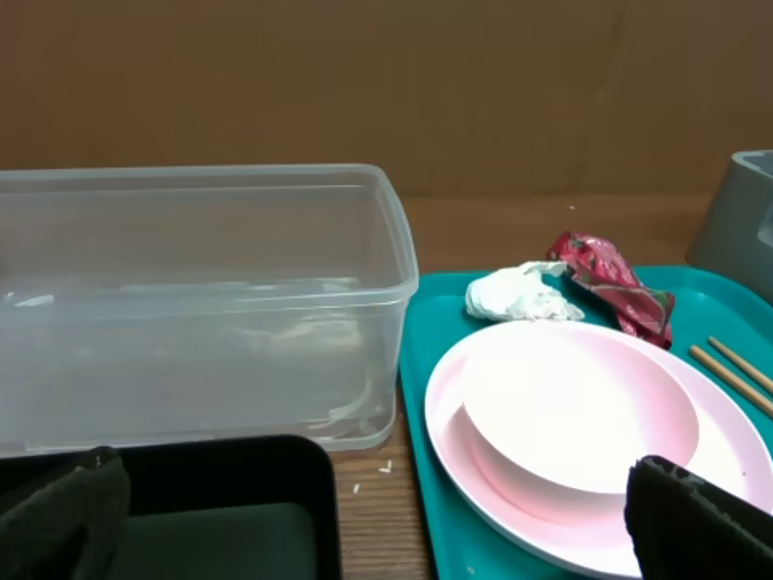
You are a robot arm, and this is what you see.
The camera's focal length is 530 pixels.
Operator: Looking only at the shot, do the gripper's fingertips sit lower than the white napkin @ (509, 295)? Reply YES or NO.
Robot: YES
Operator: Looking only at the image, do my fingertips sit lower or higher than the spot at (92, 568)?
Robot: higher
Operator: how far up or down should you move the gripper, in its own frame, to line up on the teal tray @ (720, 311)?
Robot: 5.2 inches down
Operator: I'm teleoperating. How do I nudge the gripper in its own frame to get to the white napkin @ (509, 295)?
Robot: 3.8 inches to the right, then 4.0 inches down, then 10.9 inches forward
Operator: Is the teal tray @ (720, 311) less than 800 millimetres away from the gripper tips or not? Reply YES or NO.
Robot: YES
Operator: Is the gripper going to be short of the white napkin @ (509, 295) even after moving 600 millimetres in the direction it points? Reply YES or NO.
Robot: NO
